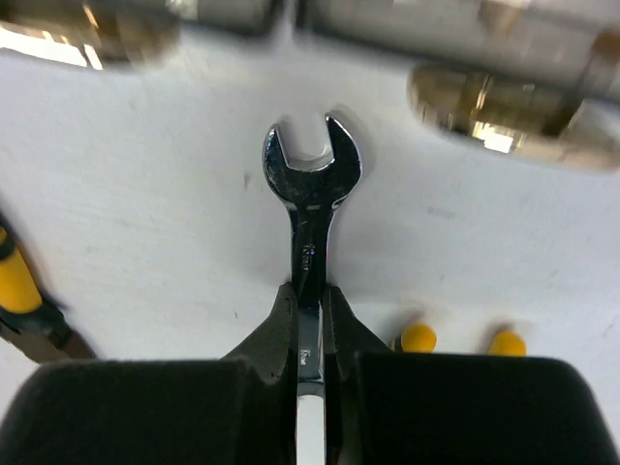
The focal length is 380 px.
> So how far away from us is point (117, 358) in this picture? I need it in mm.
Its depth is about 186 mm.
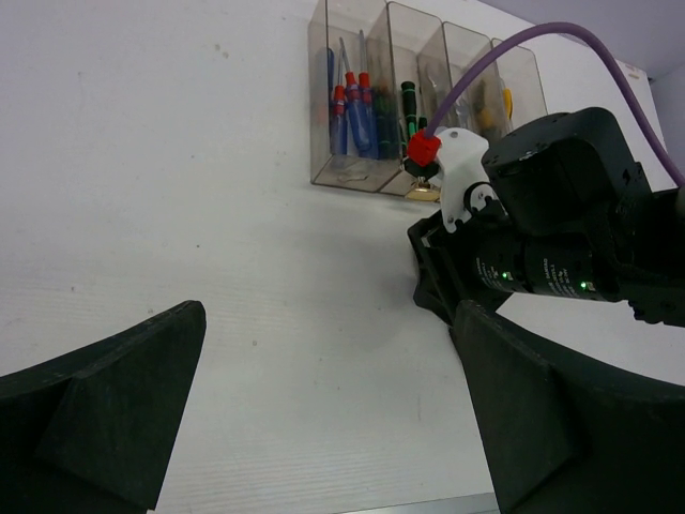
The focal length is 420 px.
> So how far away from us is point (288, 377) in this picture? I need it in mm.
Its depth is about 381 mm.
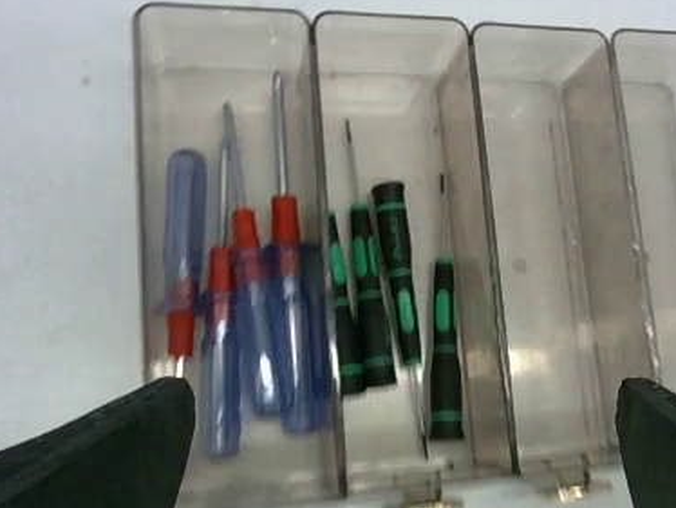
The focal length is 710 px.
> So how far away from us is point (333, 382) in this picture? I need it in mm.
Its depth is about 313 mm.
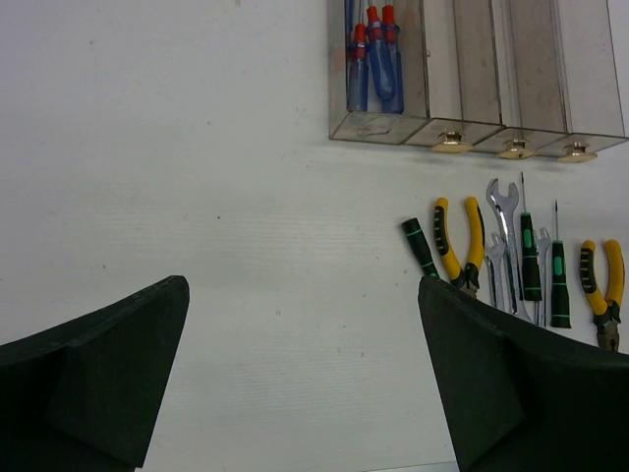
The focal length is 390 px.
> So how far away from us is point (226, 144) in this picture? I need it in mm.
Its depth is about 352 mm.
